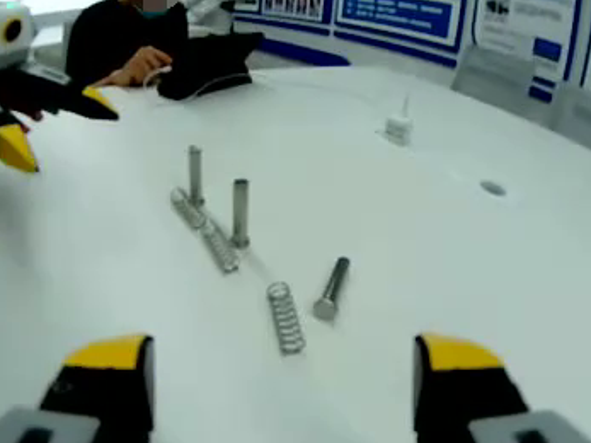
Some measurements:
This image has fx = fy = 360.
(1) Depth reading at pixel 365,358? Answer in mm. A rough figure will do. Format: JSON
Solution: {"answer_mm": 211}
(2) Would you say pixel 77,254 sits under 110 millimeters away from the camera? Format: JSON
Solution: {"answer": false}
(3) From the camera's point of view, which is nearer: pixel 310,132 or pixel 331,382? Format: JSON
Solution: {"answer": "pixel 331,382"}
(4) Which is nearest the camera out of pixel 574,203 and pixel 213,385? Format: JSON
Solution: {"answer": "pixel 213,385"}
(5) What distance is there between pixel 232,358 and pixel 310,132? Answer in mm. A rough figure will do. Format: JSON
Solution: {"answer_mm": 396}
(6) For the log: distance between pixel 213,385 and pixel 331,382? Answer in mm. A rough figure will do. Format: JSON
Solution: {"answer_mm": 67}
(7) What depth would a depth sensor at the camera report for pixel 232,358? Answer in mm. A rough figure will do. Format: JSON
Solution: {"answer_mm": 202}
